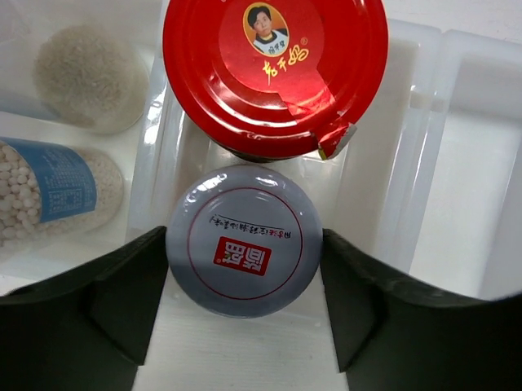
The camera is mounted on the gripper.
For a two-finger grasp, how wide is the silver lid at 245,231?

about 0.065 metres

Does the red lid at 276,76 or the silver lid at 245,231 sit farther from the camera?

the silver lid

What's the z-distance of the small jar at 59,189 from the camera?

about 0.155 metres

